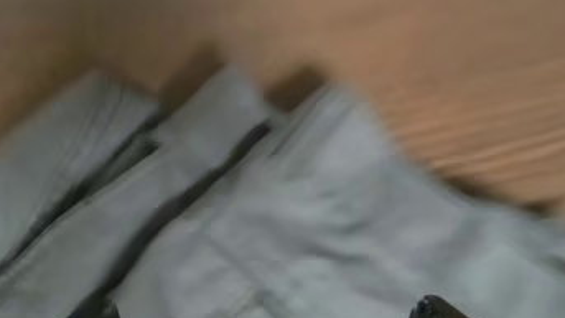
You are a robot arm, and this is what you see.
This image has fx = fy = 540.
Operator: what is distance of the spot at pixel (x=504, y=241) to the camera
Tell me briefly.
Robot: It's 25.7 cm away.
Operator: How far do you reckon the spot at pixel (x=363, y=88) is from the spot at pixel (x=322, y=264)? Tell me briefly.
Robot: Around 9.6 cm, point to point.
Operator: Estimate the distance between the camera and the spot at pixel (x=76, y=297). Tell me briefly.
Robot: 21.6 cm from the camera.
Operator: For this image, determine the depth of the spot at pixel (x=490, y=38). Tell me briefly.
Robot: It's 29.1 cm away.
